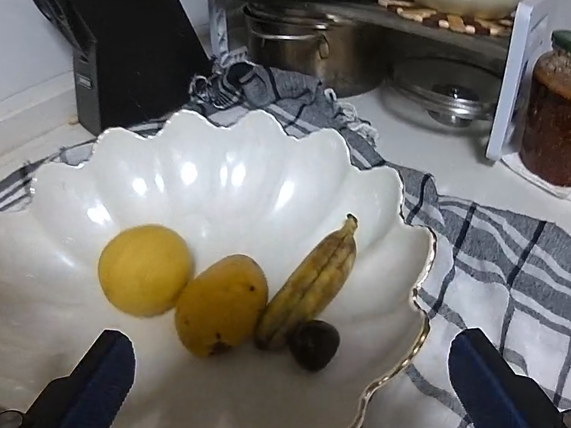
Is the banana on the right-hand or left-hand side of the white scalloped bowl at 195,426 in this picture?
Right.
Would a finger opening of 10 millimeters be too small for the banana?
Yes.
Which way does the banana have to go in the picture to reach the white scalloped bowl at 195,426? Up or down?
Down.
